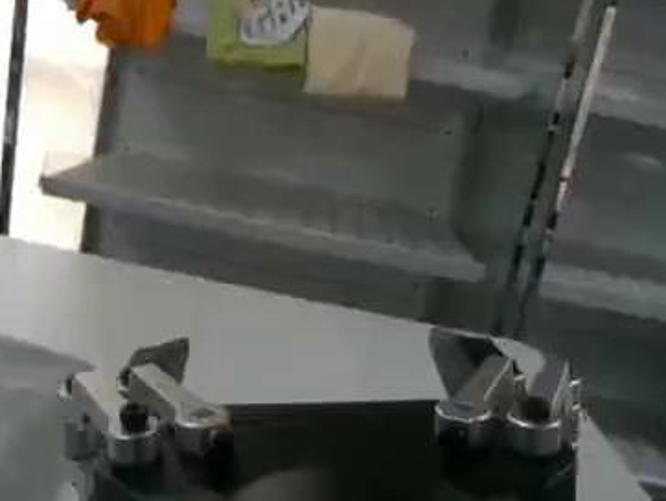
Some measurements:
(1) How wide does the beige garment measure, in millimeters?
Solution: 187mm
